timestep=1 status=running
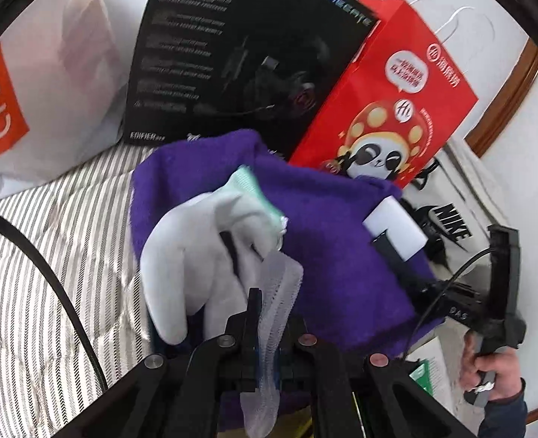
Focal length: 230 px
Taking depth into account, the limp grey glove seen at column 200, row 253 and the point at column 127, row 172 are 0.150m apart.
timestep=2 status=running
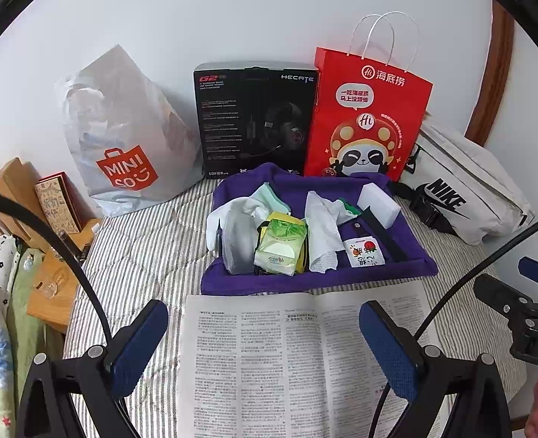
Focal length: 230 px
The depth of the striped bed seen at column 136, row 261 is 0.339m.
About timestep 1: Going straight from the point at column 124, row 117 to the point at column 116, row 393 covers 0.250m.
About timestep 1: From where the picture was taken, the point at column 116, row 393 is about 0.043m away.
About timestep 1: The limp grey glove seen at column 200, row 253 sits 0.116m from the camera.
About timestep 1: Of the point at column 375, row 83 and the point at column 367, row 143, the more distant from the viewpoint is the point at column 367, row 143.
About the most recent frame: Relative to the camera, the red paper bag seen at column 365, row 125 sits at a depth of 0.390m.
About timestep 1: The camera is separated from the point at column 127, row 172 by 0.198m.
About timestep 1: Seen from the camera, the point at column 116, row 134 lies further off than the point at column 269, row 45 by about 0.028m.
